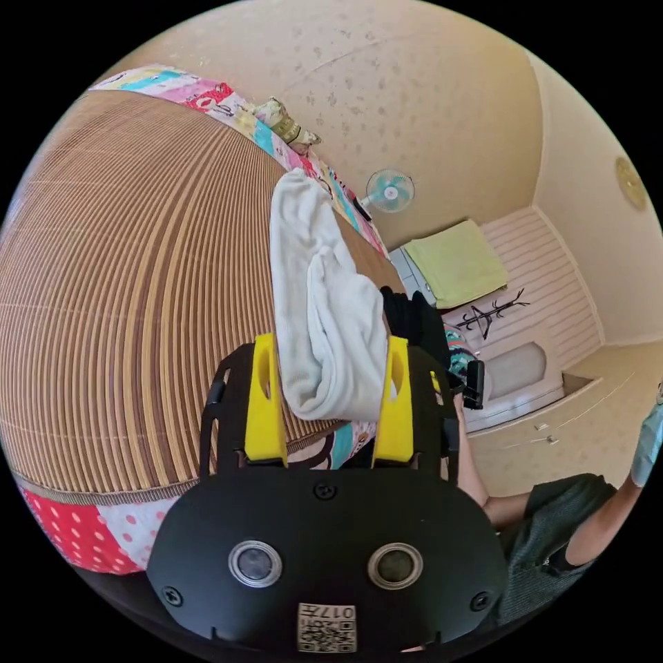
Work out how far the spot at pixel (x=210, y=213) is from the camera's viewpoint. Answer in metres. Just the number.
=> 0.25
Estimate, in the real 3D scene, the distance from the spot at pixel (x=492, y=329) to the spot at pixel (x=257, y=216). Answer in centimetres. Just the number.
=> 277
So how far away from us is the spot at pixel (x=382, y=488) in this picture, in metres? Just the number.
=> 0.05
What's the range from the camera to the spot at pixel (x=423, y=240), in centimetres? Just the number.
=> 216
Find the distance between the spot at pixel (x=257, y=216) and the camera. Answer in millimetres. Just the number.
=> 348
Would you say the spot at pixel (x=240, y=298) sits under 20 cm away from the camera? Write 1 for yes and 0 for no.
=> 0
